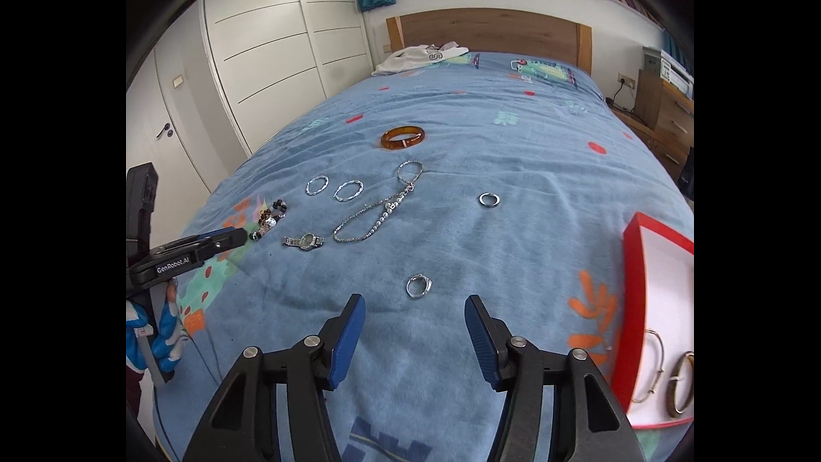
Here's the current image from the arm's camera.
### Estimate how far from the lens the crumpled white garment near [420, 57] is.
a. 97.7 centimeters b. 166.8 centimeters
a

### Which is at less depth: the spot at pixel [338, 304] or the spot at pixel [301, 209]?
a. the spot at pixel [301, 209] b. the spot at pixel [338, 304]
b

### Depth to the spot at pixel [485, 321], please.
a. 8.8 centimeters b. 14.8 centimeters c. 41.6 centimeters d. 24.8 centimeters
a

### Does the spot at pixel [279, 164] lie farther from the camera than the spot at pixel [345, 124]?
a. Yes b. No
b

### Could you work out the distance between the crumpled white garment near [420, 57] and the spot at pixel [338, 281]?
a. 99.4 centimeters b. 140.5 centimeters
b

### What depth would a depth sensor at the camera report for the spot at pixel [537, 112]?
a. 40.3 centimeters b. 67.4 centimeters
a

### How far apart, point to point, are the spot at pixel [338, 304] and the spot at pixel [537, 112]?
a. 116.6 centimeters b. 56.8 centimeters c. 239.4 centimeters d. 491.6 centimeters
b

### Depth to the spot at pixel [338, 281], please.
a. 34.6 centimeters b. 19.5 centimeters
b

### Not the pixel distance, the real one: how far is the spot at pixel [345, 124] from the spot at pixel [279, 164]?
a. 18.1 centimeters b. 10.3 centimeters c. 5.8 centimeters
a

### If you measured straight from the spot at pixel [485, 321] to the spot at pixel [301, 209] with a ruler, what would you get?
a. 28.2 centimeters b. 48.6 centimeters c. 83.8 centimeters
a

